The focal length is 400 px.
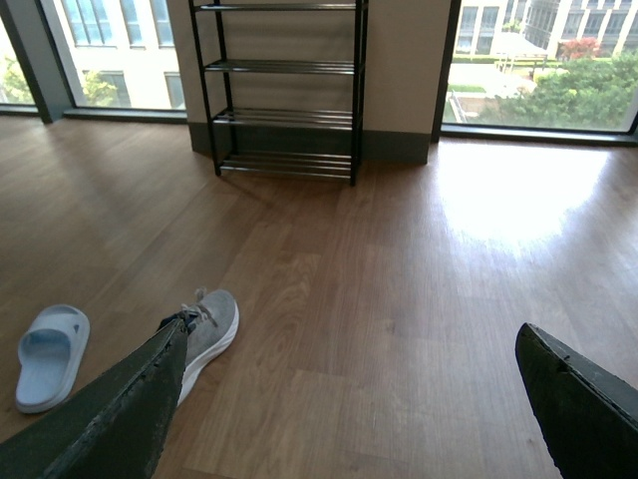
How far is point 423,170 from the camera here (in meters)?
1.429

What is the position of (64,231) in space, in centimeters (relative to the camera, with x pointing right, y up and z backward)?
(-68.3, 3.5, -105.5)

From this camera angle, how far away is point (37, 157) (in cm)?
148.1

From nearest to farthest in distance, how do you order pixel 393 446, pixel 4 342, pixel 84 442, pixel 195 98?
pixel 84 442
pixel 393 446
pixel 4 342
pixel 195 98

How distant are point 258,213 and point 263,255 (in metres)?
0.221

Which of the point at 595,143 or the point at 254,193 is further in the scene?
the point at 595,143

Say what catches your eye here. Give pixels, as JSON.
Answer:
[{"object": "rack", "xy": [284, 89]}]

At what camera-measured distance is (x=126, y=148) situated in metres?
1.570

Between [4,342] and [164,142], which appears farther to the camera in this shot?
[164,142]

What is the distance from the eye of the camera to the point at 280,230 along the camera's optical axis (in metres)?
1.083

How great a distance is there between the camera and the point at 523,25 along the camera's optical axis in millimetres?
1501

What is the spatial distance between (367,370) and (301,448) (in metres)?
0.175

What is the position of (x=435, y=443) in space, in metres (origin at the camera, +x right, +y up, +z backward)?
(0.172, -0.295, -0.584)

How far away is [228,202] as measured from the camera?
1.210 metres

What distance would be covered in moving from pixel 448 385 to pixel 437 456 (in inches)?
5.03

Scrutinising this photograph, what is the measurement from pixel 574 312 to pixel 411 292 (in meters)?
0.333

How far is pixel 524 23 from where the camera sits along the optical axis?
1.499 metres

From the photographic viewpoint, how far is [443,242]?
3.401 ft
